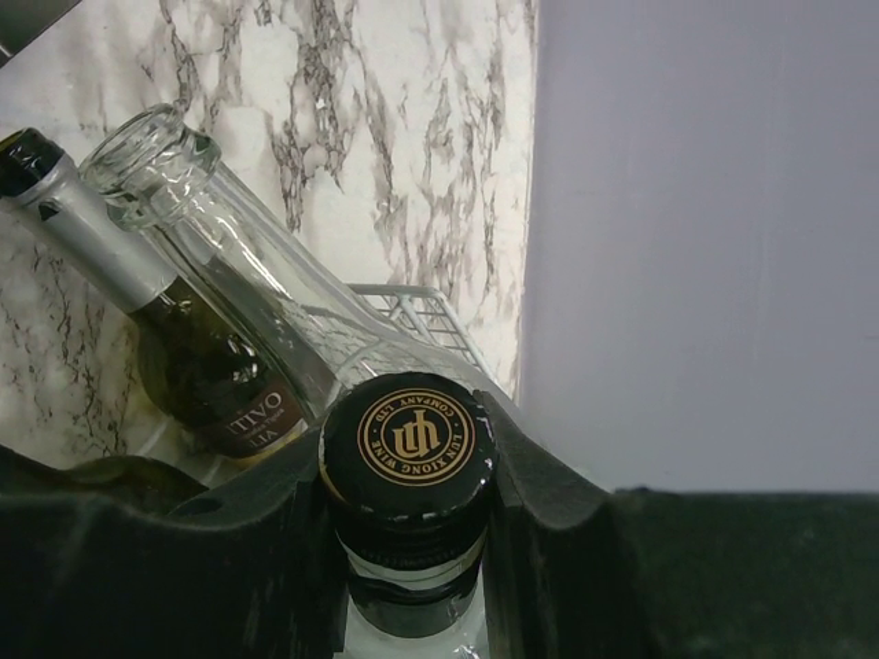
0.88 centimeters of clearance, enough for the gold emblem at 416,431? No
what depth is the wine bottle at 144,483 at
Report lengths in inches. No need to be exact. 9 inches
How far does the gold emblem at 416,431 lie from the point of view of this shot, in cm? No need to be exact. 9 centimeters
